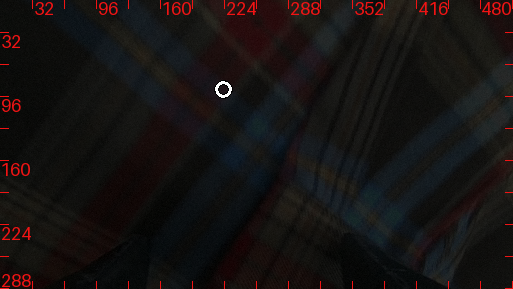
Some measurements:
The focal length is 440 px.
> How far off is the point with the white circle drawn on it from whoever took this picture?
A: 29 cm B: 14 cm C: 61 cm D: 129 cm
B
